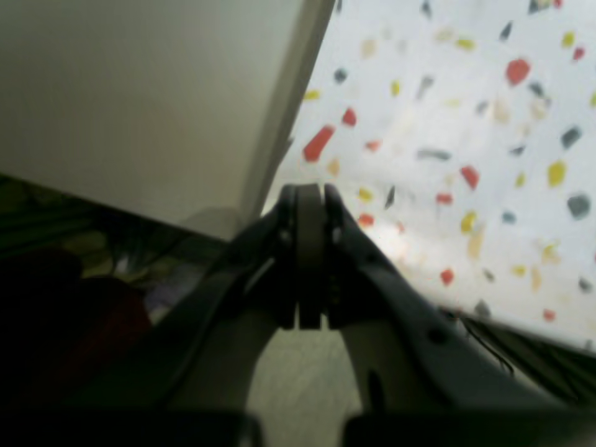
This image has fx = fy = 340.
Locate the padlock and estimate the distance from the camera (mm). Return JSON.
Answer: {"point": null, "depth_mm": null}
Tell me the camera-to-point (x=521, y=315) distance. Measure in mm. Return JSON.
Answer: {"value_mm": 181}
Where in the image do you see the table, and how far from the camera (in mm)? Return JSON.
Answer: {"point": [524, 154], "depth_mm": 180}
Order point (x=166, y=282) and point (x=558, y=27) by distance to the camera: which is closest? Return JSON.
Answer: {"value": "point (x=558, y=27)"}
